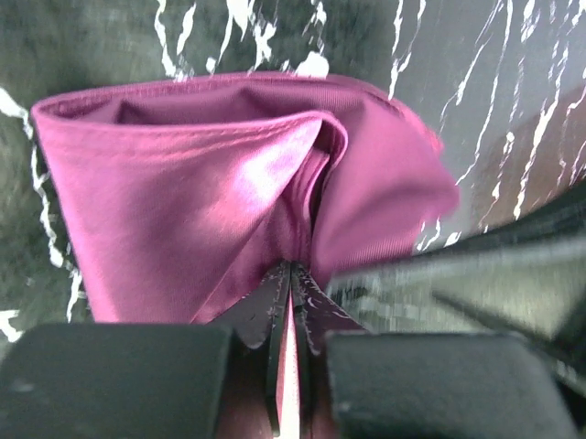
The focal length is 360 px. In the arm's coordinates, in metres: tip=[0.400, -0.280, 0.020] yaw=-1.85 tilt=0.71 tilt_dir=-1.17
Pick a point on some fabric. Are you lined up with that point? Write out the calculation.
Fabric: at (196, 182)
Going straight down, the gripper lands at: (280, 260)
Offset right in the image ≈ -0.039 m
Offset up in the image ≈ 0.047 m
Image right, in the arm's axes = (cos(yaw), sin(yaw)) = (cos(-1.85), sin(-1.85)) = (-0.276, -0.961)
Image up, in the arm's axes = (-sin(yaw), cos(yaw)) = (0.961, -0.276)
Move = offset right × image right + offset up × image up = -0.039 × (-0.276, -0.961) + 0.047 × (0.961, -0.276) = (0.056, 0.025) m
New position = tip + move = (0.400, -0.280) + (0.056, 0.025) = (0.456, -0.255) m
Distance to move = √(0.056² + 0.025²) = 0.061 m
Lined up (within 0.02 m)? 0.061 ≥ 0.02, so no
